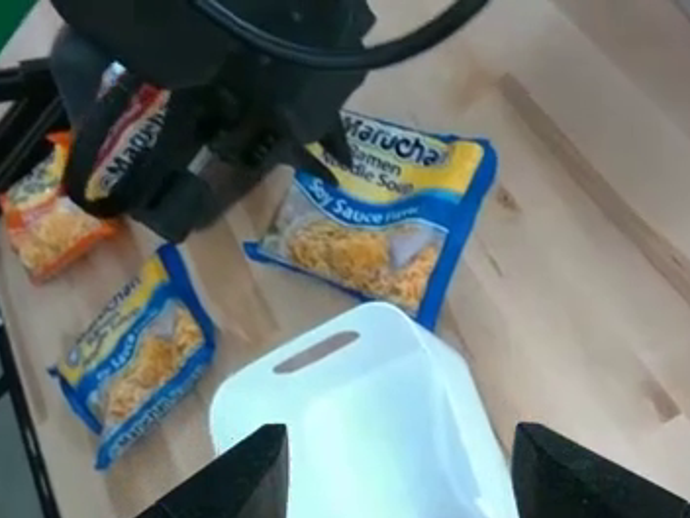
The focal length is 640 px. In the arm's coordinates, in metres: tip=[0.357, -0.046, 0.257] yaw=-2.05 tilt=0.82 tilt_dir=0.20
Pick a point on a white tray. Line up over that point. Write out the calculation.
White tray: at (381, 424)
Where the gripper would land: (665, 494)
Offset right in the picture: about -0.155 m
Offset up in the picture: about 0.044 m
Picture right, in the arm's axes = (cos(yaw), sin(yaw)) = (cos(-2.05), sin(-2.05)) = (-0.461, -0.887)
Picture up, in the arm's axes = (-sin(yaw), cos(yaw)) = (0.887, -0.461)
Move = offset right * picture right + offset up * picture up = -0.155 * (-0.461, -0.887) + 0.044 * (0.887, -0.461) = (0.110, 0.117) m
New position = tip + move = (0.357, -0.046) + (0.110, 0.117) = (0.467, 0.071) m
Distance to move = sqrt(0.110^2 + 0.117^2) = 0.161 m
Lined up before the move (within 0.02 m)? 0.161 >= 0.02, so no
